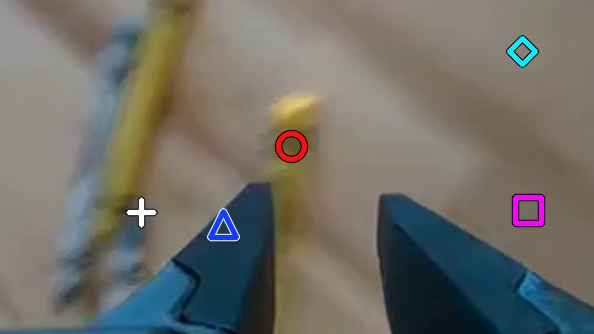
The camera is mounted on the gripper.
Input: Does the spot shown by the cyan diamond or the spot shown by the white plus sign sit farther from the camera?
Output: The spot shown by the white plus sign.
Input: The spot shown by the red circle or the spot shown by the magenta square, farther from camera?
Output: The spot shown by the red circle.
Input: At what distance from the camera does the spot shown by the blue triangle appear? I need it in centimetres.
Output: 9 cm.
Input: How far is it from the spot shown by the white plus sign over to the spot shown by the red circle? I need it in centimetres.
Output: 5 cm.
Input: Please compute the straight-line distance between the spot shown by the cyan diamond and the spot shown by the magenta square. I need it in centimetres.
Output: 3 cm.
